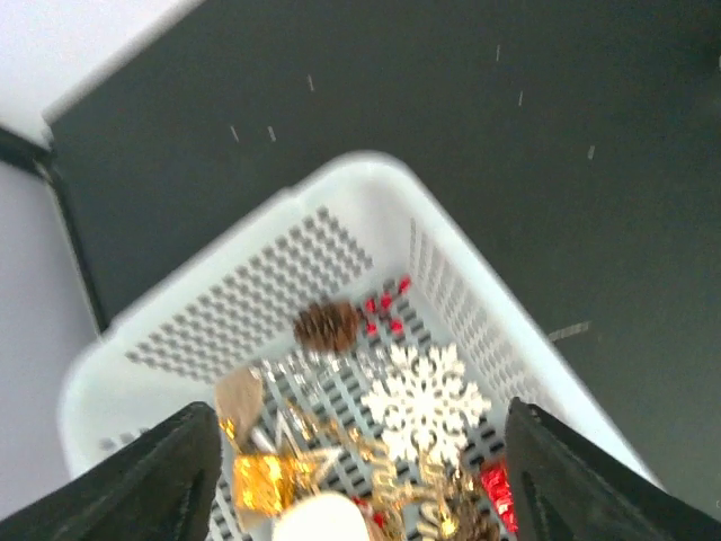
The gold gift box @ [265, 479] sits 11 in from the camera.
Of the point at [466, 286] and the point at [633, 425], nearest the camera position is the point at [466, 286].
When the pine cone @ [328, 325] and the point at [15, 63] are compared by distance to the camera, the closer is the pine cone @ [328, 325].
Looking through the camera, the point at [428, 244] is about 10 in away.
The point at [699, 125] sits 12 in from the camera.
